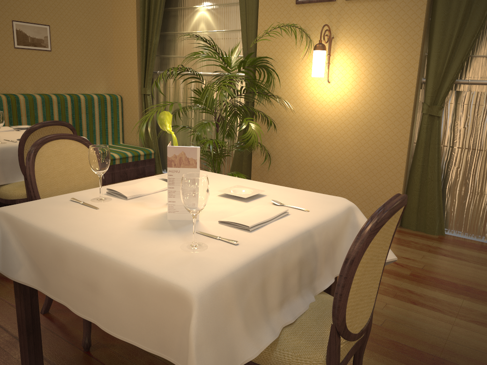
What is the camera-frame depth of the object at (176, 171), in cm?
154.8
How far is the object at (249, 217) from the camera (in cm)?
160.1
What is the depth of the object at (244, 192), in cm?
191.2
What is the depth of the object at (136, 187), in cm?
191.9
